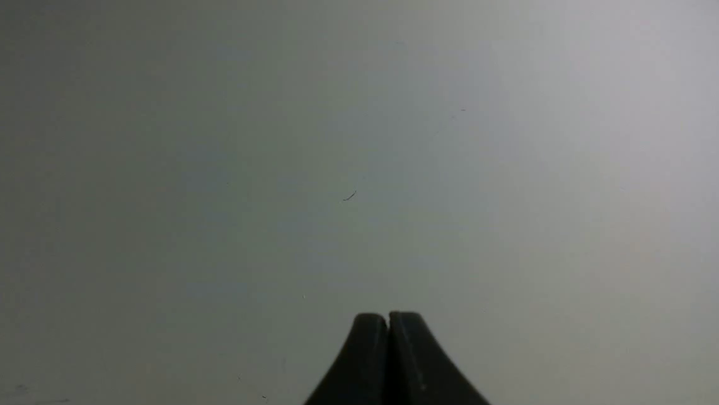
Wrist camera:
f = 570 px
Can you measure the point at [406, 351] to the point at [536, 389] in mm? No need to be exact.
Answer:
748
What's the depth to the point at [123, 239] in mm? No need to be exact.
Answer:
894
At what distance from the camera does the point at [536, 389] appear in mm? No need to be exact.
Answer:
770
